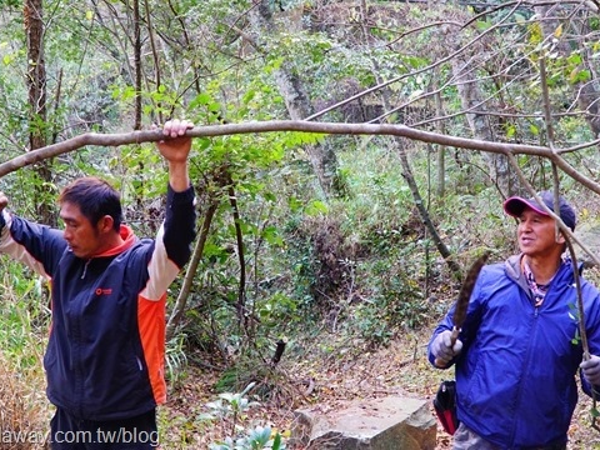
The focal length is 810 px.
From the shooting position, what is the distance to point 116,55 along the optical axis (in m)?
9.98

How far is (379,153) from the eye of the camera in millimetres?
14479

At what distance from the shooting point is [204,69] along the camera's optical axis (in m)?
8.63

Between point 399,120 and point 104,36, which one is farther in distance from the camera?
point 399,120

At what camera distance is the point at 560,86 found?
7.72 m

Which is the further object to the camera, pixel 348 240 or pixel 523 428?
pixel 348 240

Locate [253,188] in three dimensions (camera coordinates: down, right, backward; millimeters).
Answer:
(-267, -339, -5882)

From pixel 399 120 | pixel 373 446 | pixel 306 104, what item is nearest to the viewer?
pixel 373 446

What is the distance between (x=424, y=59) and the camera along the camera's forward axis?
30.7ft

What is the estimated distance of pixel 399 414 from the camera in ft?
18.2

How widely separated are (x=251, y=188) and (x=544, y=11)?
4.10 m

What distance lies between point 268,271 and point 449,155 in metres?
4.72

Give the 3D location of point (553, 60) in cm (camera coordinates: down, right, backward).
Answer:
(-109, 169, -545)

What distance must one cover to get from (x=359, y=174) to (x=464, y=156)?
1757mm

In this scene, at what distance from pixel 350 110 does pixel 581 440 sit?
41.2 feet

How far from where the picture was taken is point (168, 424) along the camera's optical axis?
555 cm

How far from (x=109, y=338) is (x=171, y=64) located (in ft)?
24.0

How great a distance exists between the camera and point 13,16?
36.2ft

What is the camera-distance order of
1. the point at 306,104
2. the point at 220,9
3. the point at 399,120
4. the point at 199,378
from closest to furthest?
the point at 199,378, the point at 220,9, the point at 306,104, the point at 399,120

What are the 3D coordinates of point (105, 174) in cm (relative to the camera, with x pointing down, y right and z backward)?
(-45, -171, -715)

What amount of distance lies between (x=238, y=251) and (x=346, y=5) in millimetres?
6180

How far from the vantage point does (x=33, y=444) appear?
451 centimetres
